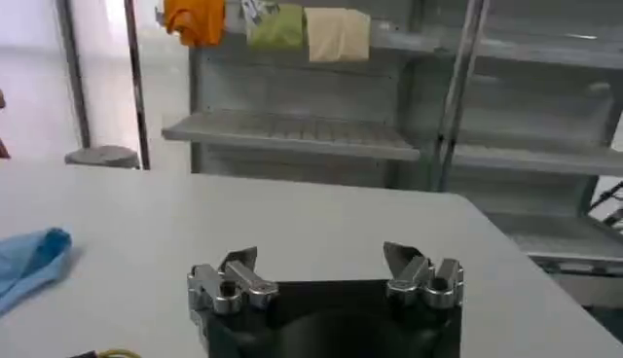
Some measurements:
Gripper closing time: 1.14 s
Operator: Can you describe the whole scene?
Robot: A black and silver gripper reaches over a mostly empty white table, with a crumpled blue cloth at the left. Behind the table are grey metal shelves, with orange, green and beige cloths draped over an upper one.
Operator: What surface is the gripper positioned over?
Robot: A white tabletop
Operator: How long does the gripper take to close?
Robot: The gripper takes 1.14 s to close.
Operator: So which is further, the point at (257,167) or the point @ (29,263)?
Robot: The point at (257,167)
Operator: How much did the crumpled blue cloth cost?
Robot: I can't tell the cloth's price from a photo.
